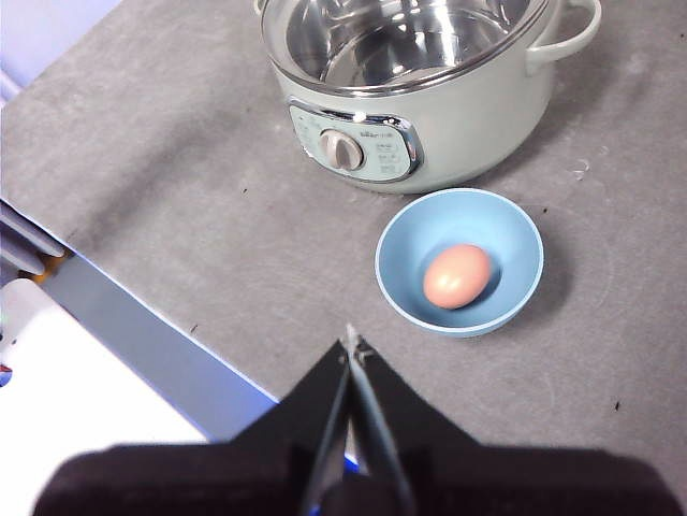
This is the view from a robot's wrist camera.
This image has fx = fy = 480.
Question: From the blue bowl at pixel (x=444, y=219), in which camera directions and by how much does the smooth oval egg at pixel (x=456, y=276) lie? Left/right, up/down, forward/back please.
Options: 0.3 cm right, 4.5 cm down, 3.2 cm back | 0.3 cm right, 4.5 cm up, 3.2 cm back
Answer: 0.3 cm right, 4.5 cm down, 3.2 cm back

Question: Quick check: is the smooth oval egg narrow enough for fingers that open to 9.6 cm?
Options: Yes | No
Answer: Yes

